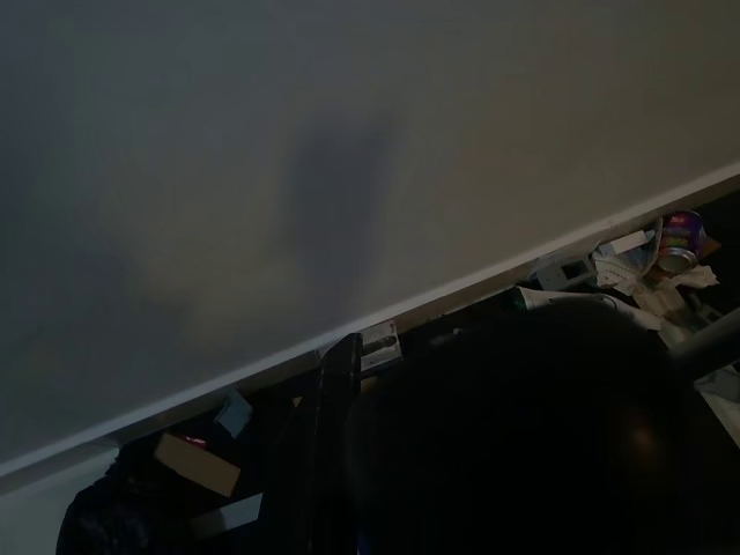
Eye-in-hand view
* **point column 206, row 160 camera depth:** 0.297 meters
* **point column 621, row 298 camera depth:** 0.720 meters
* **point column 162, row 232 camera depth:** 0.338 meters
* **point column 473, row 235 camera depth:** 0.542 meters
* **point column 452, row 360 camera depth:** 0.082 meters
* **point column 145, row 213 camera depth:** 0.315 meters
